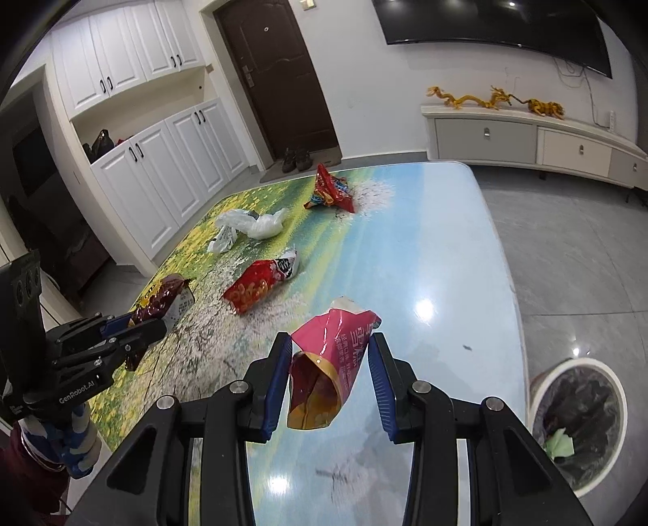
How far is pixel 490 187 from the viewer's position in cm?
107.0

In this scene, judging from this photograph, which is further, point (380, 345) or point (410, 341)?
point (410, 341)

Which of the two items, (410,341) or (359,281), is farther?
(359,281)

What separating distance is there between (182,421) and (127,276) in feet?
7.935

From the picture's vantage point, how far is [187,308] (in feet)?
0.582

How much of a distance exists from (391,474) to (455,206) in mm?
308

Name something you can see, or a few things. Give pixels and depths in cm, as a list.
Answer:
- counter (425, 251): 25.3 cm
- pink wrapper (340, 336): 10.6 cm

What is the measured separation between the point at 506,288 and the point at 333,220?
0.786 ft

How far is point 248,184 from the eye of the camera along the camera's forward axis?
215.4 centimetres

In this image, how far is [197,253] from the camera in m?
0.413

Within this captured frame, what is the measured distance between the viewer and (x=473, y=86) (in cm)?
94.1

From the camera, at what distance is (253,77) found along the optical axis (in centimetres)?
177.9

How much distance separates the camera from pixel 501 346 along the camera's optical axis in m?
0.156

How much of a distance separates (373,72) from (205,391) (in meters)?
1.642

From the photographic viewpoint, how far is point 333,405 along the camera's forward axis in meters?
0.108

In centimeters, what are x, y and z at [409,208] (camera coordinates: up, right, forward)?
(8.9, 10.6, 31.5)

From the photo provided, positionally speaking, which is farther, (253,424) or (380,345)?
(380,345)

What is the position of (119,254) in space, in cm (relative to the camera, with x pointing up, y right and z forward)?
(17.7, -173.8, 151.5)
